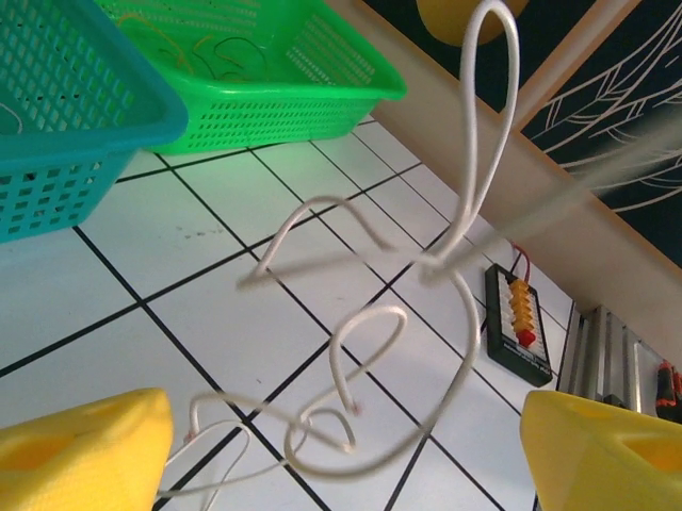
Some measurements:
Query: wrist view, fingers at the teal basket @ (x=83, y=101), up or down?
Result: Up.
Query: How far in front of the end effector tip, along its axis, is the teal basket @ (x=83, y=101)? Round it.
Result: 22cm.
Query: How far to go forward till I'm level with the small connector board @ (x=515, y=332)? Round it.
Result: 29cm.
Query: Is the gripper currently to the right of the teal basket @ (x=83, y=101), so that it must move left? (yes/no)
Result: Yes.
Query: Is the small connector board @ (x=515, y=332) located at the right of the gripper, in this picture? (yes/no)
Result: Yes.
